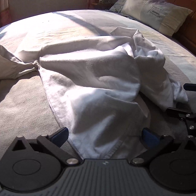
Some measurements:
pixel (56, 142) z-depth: 11 centimeters
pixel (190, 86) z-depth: 20 centimeters
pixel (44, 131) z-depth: 16 centimeters
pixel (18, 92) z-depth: 19 centimeters
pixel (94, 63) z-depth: 20 centimeters
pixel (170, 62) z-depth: 35 centimeters
